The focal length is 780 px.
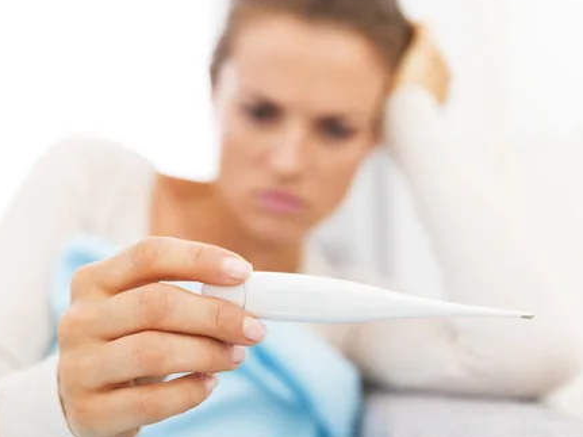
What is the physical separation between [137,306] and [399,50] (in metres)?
0.66

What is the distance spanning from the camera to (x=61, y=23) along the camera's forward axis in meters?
1.72

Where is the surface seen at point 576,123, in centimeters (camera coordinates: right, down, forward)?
(49, -16, 137)

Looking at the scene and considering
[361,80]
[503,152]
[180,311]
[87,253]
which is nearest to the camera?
[180,311]

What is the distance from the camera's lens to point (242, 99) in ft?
2.70

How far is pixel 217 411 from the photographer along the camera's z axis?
61 centimetres

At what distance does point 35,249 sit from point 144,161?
239 mm

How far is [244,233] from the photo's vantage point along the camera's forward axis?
960mm

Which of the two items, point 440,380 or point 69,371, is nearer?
point 69,371

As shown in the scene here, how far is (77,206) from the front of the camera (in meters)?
0.81

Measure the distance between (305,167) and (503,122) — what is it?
0.76 metres

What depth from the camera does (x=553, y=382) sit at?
0.77 meters

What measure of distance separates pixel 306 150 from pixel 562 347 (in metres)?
0.32

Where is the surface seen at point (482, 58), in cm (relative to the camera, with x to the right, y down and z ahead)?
(36, -30, 151)

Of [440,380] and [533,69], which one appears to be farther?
[533,69]

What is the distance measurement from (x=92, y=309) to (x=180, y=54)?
1.40 m

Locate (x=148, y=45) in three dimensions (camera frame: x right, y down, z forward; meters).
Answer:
(-0.32, -0.39, 1.74)

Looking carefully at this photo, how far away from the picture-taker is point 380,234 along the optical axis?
66.2 inches

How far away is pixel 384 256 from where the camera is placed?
167 centimetres

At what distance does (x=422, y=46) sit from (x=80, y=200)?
19.1 inches

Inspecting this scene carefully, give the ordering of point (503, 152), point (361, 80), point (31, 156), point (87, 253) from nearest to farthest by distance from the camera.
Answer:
1. point (87, 253)
2. point (361, 80)
3. point (503, 152)
4. point (31, 156)

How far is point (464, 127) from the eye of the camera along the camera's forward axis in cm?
152

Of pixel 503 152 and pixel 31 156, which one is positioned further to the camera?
pixel 31 156
